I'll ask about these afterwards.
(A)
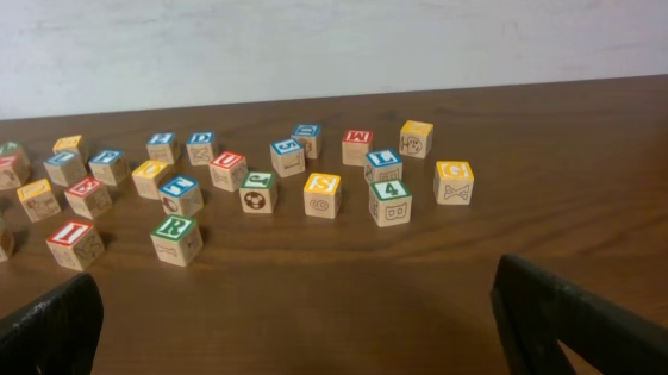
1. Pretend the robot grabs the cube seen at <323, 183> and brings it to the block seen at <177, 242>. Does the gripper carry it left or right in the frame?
Left.
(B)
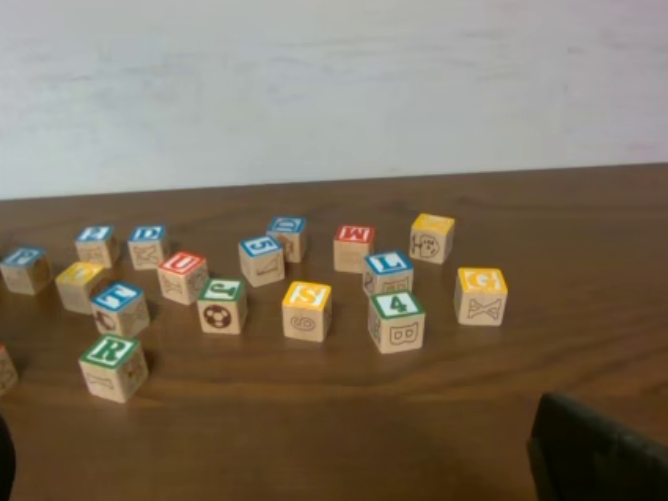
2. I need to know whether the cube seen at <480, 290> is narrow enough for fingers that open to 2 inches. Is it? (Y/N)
Y.
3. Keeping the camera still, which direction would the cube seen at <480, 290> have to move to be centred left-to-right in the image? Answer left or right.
Left.
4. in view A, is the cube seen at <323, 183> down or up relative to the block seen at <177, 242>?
Up.
